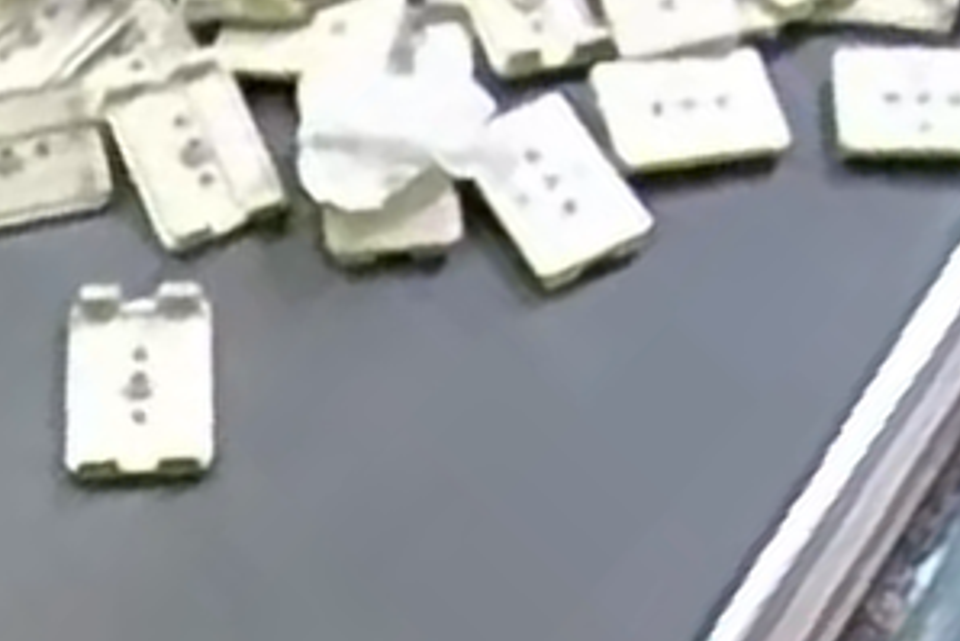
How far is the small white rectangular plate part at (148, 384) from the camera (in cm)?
46.8
